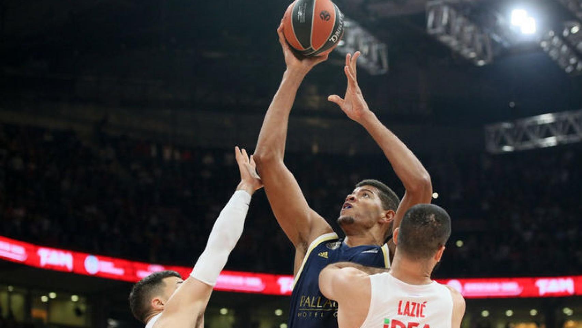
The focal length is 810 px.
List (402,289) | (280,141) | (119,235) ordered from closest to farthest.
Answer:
(402,289), (280,141), (119,235)

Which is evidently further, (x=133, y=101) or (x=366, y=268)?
(x=133, y=101)

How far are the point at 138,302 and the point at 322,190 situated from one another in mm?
16091

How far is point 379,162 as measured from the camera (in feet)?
69.2

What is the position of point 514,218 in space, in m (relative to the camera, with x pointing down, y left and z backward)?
(1.28, -5.25, -18.97)

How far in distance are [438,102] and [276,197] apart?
60.0ft

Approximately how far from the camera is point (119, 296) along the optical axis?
17.2 meters

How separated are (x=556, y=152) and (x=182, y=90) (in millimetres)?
9763

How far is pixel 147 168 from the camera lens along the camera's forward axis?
59.8ft

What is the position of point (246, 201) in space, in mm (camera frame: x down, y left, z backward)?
(158, 189, -3453)

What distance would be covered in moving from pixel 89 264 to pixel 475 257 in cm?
836

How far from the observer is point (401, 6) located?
55.8ft

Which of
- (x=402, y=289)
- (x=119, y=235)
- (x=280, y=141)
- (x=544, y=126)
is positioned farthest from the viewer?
(x=544, y=126)

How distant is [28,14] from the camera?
56.7 feet

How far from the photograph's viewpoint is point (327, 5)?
4.40m

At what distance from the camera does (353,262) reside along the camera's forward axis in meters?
3.77

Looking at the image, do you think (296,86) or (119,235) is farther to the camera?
(119,235)

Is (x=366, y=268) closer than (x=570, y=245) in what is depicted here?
Yes

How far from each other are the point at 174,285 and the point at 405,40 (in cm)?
1663

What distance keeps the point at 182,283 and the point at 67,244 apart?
37.9 feet

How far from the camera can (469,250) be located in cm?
1797

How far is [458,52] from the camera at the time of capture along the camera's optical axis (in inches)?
650

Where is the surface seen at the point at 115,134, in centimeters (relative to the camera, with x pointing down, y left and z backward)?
(-71, 419, -1936)
